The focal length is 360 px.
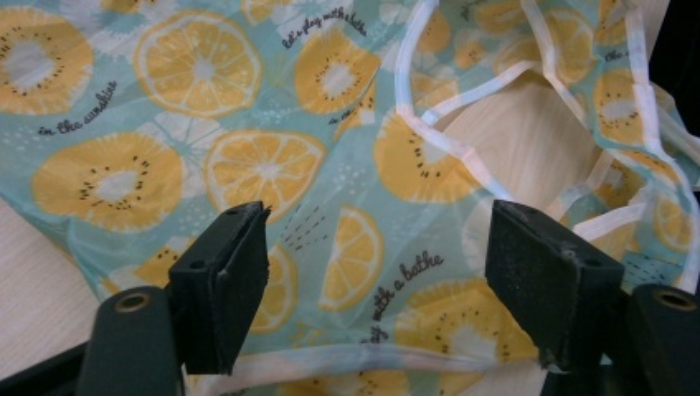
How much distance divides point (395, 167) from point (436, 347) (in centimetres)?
6.8

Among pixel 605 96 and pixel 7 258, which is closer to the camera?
pixel 7 258

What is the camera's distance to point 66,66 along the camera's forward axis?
0.513 ft

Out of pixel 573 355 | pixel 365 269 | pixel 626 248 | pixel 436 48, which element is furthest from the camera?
pixel 436 48

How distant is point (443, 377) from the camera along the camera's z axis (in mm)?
119

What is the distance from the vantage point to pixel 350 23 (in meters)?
0.184

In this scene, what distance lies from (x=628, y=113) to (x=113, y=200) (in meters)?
0.239

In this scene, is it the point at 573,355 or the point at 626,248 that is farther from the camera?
the point at 626,248

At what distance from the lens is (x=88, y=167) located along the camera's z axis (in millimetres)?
138

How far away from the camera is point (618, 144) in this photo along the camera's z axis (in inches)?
7.15

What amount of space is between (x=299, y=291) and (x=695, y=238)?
169 mm

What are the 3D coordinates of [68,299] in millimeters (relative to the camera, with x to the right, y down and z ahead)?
(-101, 36, 127)

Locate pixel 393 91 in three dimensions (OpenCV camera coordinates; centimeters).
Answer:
(2.0, -5.0, 16.6)

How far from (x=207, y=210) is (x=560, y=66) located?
0.201 metres

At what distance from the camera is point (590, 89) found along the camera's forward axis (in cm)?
19.3

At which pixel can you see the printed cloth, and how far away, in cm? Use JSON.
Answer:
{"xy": [248, 165], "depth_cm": 15.5}

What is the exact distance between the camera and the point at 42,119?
0.142m

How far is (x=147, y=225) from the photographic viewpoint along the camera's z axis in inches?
5.15
